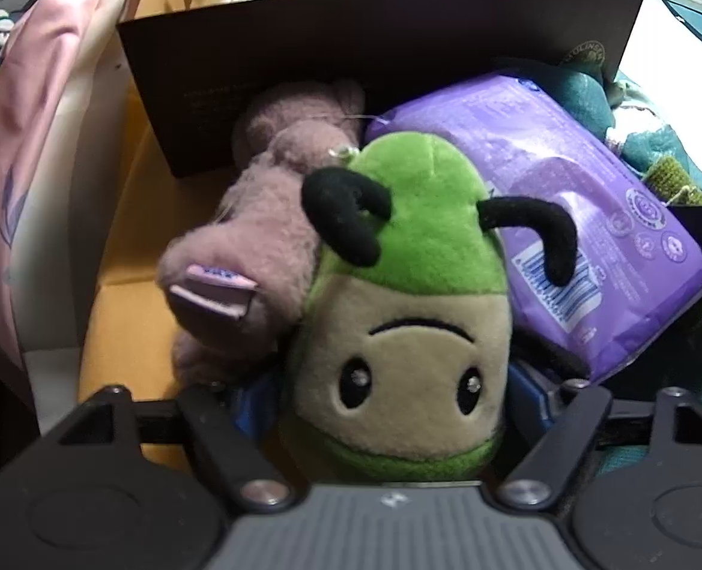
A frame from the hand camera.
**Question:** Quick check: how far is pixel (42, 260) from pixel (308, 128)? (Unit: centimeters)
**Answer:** about 23 centimetres

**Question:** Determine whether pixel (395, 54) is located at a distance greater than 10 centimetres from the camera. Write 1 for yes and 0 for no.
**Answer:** 1

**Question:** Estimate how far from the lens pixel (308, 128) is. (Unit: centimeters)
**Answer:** about 17 centimetres

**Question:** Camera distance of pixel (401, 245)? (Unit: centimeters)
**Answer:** about 12 centimetres

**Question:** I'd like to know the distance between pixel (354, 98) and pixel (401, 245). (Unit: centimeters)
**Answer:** about 12 centimetres

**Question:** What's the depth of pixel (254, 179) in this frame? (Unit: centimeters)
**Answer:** about 16 centimetres

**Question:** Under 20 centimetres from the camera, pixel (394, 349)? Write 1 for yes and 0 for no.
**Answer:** 1

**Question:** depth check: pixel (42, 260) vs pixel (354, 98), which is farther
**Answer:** pixel (42, 260)

